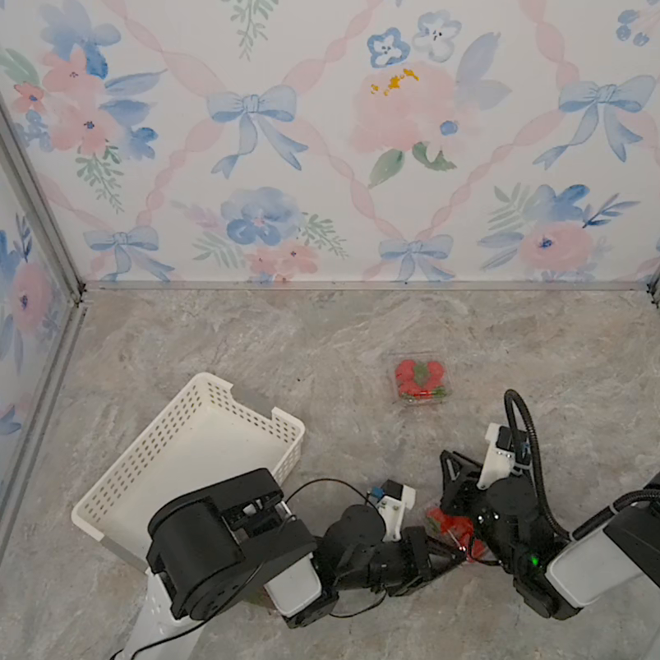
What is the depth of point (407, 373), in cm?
106.2
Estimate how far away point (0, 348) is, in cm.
101.6
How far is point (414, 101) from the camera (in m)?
0.977
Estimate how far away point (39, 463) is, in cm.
99.7
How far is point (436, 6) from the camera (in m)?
0.871
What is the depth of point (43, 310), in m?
1.179
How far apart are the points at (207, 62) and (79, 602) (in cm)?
80.7
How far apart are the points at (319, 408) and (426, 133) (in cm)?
49.6
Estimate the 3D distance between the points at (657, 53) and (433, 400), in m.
0.629
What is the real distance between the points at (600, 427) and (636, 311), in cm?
30.2
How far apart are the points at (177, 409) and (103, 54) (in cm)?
54.8
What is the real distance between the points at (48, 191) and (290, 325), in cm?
49.5
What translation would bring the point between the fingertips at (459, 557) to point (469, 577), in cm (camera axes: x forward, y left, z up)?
1.0, -1.6, -3.2
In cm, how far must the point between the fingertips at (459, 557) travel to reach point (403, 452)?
19.7
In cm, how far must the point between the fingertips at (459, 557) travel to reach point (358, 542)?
21.7
